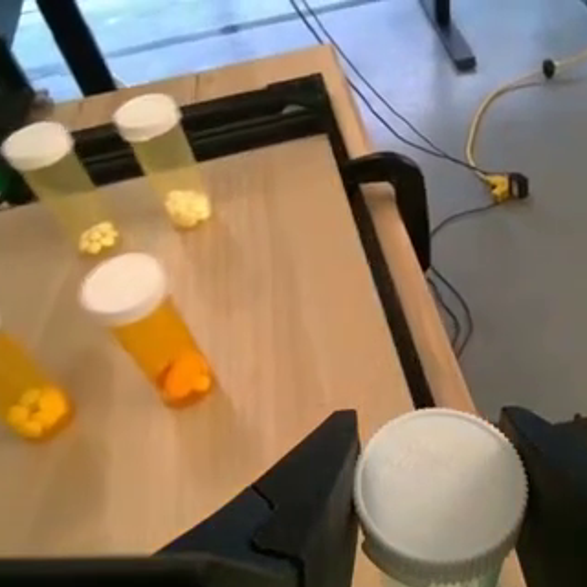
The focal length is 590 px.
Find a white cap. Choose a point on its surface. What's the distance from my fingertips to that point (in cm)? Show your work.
Where the fingertips would meet: at (437, 431), depth ≈ 10.9 cm
White cap: at (439, 488), depth ≈ 9.0 cm
Ahead = object depth - fingertip depth = 9.0 - 10.9 = -1.9 cm
Right of the fingertips ≈ -0.2 cm
Down from the fingertips ≈ 0.6 cm
Straight-line distance = sqrt(ahead^2 + right^2 + down^2) = sqrt((-1.9)^2 + (-0.2)^2 + 0.6^2) = 2.0 cm
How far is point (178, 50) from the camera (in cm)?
261.8
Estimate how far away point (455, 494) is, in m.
0.09
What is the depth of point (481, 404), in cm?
135.5
